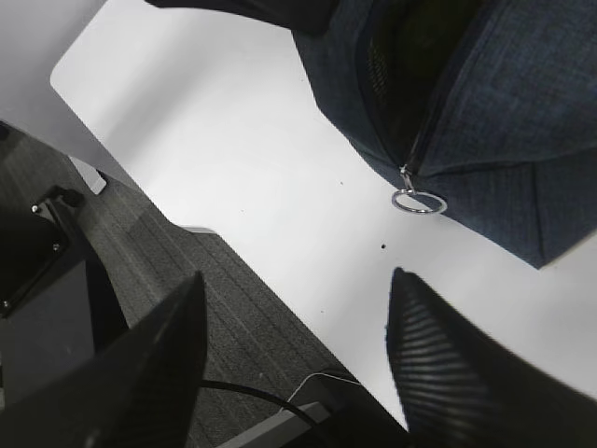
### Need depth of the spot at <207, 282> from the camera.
The spot at <207, 282> is at a depth of 1.33 meters.

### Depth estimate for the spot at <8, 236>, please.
The spot at <8, 236> lies at roughly 0.41 meters from the camera.

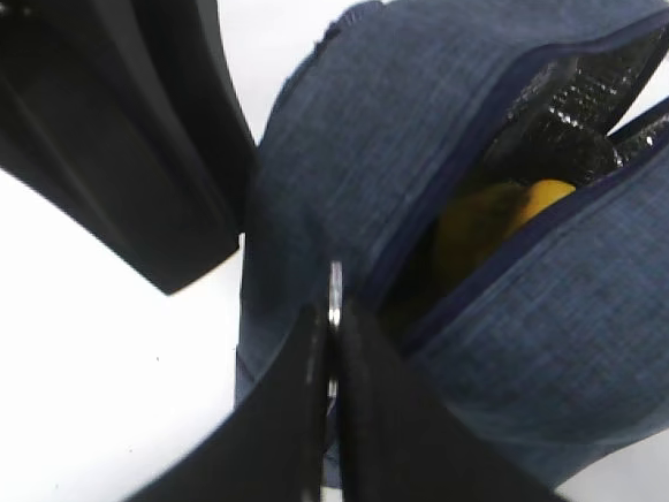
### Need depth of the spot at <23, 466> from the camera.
The spot at <23, 466> is at a depth of 0.29 meters.

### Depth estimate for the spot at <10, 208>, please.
The spot at <10, 208> lies at roughly 0.38 meters from the camera.

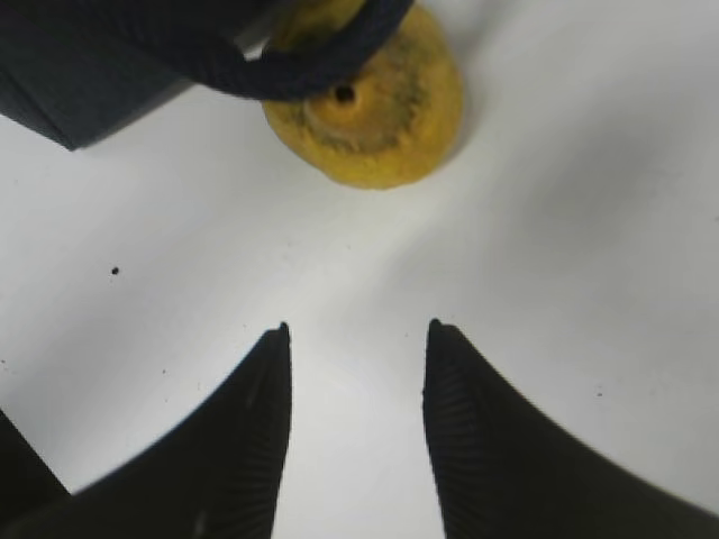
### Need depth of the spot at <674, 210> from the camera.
The spot at <674, 210> is at a depth of 0.21 meters.

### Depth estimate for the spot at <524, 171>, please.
The spot at <524, 171> lies at roughly 0.22 meters from the camera.

